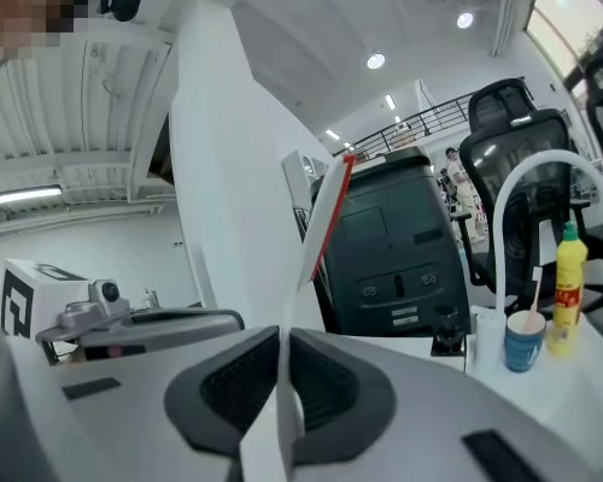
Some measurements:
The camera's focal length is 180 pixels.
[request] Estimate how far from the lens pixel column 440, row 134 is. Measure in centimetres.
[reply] 402 cm
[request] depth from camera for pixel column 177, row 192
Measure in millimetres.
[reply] 1177 mm
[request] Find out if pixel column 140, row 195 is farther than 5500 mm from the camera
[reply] No
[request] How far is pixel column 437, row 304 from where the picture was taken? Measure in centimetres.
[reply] 58 cm
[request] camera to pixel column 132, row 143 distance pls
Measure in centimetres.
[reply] 153 cm
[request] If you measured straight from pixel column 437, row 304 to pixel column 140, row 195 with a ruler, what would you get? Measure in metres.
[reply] 3.84 m
